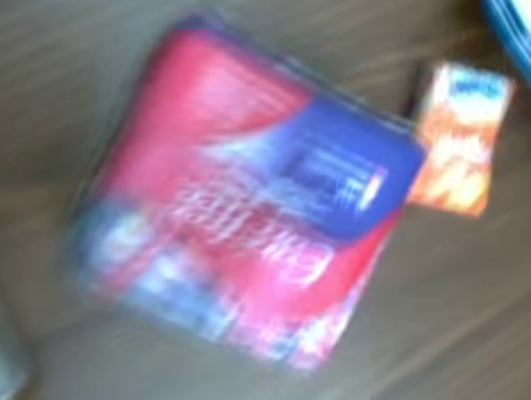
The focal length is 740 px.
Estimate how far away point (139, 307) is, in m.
0.37
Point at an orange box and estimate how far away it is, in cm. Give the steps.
Position in the image: (468, 92)
Opposite edges: (440, 207), (472, 70)
Span in pixels = √((472 - 440)² + (207 - 70)²) = 141 px
Physical span ≈ 7.5 cm
Depth = focal length · physical span / span in pixels = 740 · 7.5 / 141 = 39.4 cm
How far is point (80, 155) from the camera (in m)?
0.35
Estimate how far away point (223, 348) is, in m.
0.39
